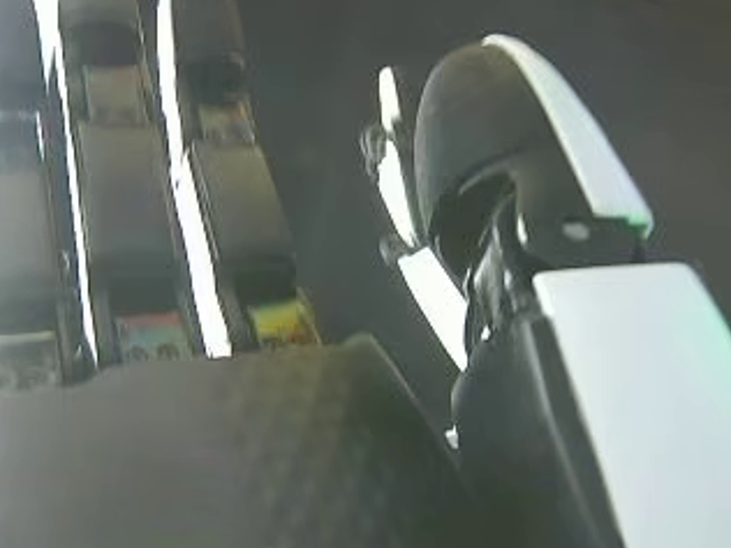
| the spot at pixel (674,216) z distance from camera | 91.8 centimetres |
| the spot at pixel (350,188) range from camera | 90.4 centimetres |
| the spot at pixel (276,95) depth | 86.7 centimetres |
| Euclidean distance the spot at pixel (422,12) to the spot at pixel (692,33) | 30.3 centimetres |
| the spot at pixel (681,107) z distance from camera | 87.2 centimetres |
